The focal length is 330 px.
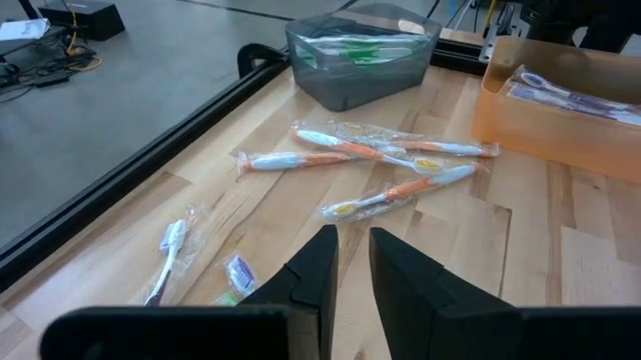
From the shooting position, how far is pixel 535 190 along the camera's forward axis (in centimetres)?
33.9

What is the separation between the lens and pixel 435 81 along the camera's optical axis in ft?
1.65

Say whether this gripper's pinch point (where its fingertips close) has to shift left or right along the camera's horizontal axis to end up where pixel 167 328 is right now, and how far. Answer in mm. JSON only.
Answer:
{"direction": "left", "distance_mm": 27}

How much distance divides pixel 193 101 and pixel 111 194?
193.4cm

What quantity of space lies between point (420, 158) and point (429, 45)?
7.48 inches

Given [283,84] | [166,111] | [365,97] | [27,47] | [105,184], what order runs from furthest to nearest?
1. [27,47]
2. [166,111]
3. [283,84]
4. [365,97]
5. [105,184]

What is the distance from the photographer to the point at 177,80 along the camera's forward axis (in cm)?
226.1

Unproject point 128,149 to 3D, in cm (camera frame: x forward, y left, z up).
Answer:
(174.7, 105.6, 18.2)

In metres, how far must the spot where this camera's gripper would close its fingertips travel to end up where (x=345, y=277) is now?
0.17

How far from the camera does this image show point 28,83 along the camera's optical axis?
2.19 metres

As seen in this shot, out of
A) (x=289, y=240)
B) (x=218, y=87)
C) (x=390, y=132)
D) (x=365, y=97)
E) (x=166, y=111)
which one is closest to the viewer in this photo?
(x=289, y=240)

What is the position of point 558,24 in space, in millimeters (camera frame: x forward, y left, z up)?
(445, -326, 220)

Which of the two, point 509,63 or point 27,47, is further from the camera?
point 27,47

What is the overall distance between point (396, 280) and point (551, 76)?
0.53m

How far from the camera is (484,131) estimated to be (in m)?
0.39

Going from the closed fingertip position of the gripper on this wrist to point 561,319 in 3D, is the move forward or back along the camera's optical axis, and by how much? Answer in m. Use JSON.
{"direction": "back", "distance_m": 0.074}

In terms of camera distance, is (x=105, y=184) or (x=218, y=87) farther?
(x=218, y=87)

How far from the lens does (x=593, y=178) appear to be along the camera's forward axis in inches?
13.83

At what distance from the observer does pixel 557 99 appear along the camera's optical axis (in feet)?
1.36

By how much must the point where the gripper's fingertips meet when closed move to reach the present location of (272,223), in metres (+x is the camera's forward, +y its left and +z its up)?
(0.199, 0.058, -0.019)

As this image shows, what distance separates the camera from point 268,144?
1.292 ft

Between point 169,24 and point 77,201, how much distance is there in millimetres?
3280

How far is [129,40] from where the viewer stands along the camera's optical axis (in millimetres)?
2722

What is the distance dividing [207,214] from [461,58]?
45.9 centimetres

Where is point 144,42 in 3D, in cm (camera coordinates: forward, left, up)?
(271.1, 150.7, 118.8)

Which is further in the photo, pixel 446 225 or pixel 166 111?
pixel 166 111

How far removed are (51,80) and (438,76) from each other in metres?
2.72
